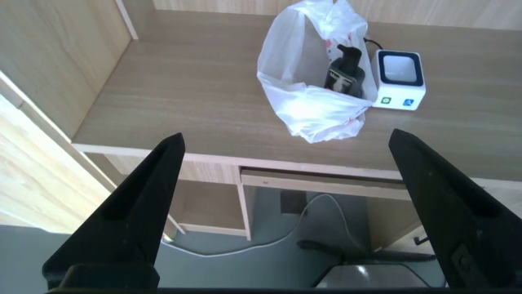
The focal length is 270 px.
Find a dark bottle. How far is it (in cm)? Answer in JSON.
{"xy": [345, 77], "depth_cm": 47.5}
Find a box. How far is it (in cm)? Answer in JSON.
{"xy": [395, 64], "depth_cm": 54.1}
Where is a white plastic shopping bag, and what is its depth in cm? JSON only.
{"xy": [320, 24], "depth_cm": 59.7}
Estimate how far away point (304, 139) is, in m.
0.51
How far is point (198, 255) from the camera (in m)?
1.05
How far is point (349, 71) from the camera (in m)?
0.47
